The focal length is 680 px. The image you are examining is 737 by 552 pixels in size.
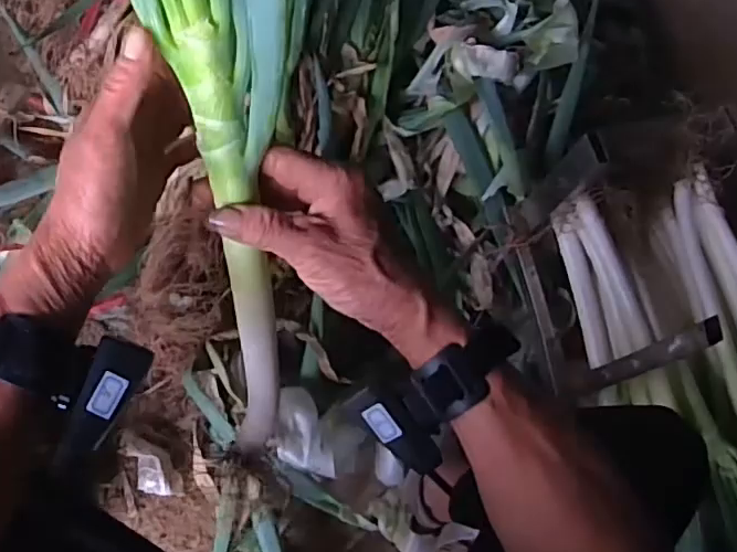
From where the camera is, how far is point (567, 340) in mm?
892

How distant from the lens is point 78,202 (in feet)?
1.064

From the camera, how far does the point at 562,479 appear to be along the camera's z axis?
0.345 meters

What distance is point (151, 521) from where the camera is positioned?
800 millimetres

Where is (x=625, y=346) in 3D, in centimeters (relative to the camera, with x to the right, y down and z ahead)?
(31.5, 9.4, 77.7)

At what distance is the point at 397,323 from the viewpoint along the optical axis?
0.380 meters

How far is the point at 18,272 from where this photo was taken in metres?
0.323

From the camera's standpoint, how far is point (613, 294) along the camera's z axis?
78.8 cm

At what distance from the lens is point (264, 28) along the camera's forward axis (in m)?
0.328

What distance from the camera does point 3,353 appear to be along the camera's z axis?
1.002ft
